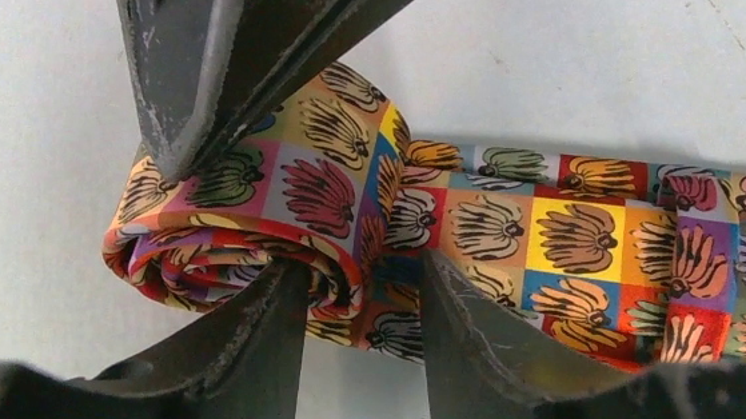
Measured against the claw, the necktie lies right.
The camera is separated from the necktie by 6 in.
